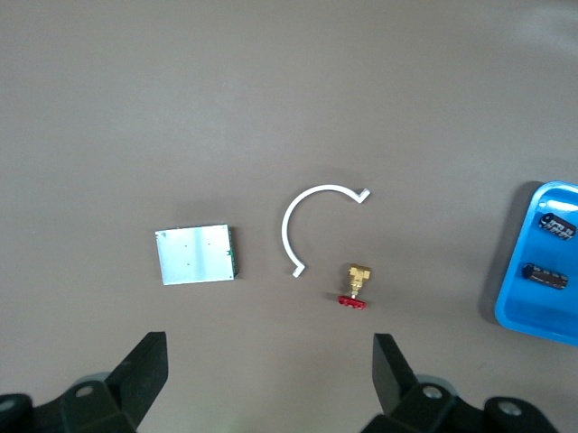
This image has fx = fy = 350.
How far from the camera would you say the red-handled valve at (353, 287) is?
61.4 centimeters
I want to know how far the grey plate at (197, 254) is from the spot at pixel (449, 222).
44.9 centimeters
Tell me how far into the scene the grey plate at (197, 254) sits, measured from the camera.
61.5 centimeters
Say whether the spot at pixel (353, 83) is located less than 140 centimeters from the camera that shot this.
yes
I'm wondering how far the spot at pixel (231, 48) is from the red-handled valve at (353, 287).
46.8 centimeters
